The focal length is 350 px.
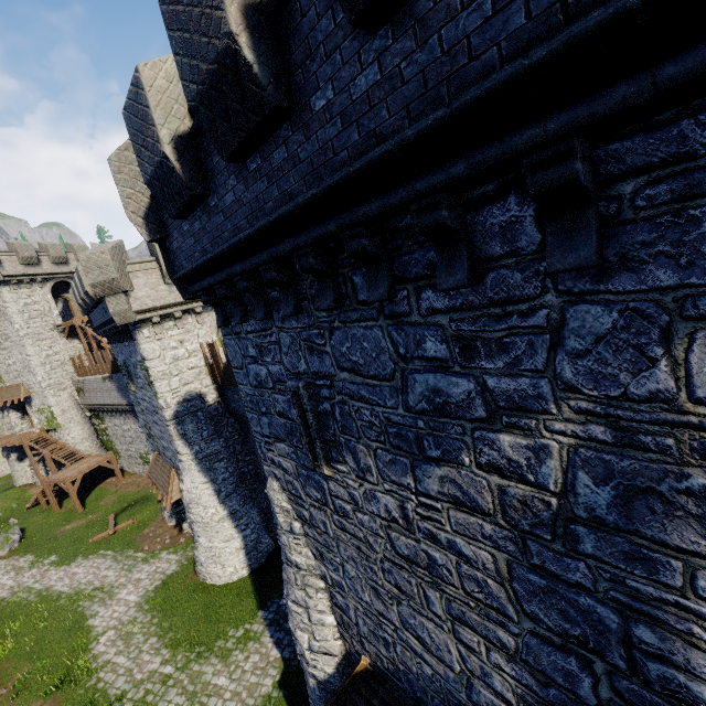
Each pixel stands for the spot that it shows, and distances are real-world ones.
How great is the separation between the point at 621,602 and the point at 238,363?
7.44 metres

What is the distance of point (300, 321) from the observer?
576cm

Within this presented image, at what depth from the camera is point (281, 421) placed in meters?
7.48

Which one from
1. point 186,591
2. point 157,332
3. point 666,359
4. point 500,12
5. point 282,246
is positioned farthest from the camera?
point 186,591

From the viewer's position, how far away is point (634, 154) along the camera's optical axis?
228cm

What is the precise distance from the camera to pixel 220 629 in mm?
15695

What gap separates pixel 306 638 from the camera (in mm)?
9188

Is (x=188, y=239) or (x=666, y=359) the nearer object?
(x=666, y=359)

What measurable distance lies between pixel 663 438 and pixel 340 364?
371 centimetres

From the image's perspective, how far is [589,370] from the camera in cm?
286

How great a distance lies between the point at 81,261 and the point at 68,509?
87.4 ft

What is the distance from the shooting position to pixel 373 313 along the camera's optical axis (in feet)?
14.7

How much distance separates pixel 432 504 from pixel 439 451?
0.91m

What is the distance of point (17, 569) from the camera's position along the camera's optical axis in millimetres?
23828

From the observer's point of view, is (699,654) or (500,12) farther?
(699,654)

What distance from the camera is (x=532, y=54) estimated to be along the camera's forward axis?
2.07 meters

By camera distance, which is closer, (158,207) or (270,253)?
(270,253)

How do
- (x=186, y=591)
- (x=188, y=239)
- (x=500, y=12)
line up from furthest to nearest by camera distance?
(x=186, y=591) → (x=188, y=239) → (x=500, y=12)

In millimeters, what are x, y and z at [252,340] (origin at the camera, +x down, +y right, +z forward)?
(-263, -2093, 7320)

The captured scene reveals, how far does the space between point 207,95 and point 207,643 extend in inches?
770

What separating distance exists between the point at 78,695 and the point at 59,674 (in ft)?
6.89

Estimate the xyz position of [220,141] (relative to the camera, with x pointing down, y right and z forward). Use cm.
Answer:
(-259, -163, 432)

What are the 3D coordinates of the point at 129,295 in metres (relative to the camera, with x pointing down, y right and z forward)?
(-2.56, -9.88, 15.62)
